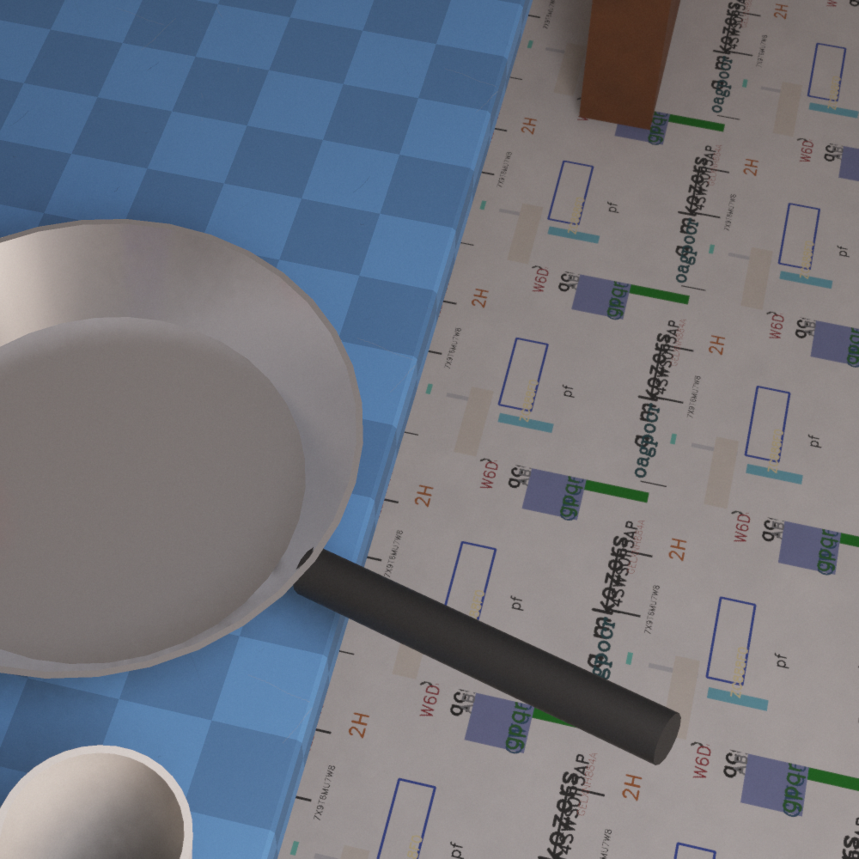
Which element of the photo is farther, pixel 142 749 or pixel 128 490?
pixel 128 490

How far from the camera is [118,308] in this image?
0.90 metres

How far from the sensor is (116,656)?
2.643ft

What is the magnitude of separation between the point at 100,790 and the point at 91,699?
0.10 m

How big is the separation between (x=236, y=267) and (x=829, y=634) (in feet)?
3.42

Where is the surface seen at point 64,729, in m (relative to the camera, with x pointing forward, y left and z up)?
(0.791, 0.154, -0.126)

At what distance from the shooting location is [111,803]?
27.86 inches

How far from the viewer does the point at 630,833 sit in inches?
65.33

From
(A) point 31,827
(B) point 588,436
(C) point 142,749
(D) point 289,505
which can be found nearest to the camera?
(A) point 31,827

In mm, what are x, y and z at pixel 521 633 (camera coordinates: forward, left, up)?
(1768, -87, -192)

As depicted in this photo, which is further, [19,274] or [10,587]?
[19,274]

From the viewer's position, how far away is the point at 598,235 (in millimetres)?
2037

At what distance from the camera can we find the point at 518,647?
746 mm

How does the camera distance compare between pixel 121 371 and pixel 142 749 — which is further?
pixel 121 371

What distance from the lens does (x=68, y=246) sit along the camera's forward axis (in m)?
0.89

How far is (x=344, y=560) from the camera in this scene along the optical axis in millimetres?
787

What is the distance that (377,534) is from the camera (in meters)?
1.82

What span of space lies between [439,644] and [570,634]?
1.03 m

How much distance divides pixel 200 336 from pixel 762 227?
4.108 ft

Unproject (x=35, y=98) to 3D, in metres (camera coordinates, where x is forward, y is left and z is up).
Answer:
(0.990, 0.208, 0.175)

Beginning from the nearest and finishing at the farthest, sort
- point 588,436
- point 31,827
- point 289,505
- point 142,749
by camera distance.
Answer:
point 31,827 < point 142,749 < point 289,505 < point 588,436

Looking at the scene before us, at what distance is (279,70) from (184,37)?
0.190ft

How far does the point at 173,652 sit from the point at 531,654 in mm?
145
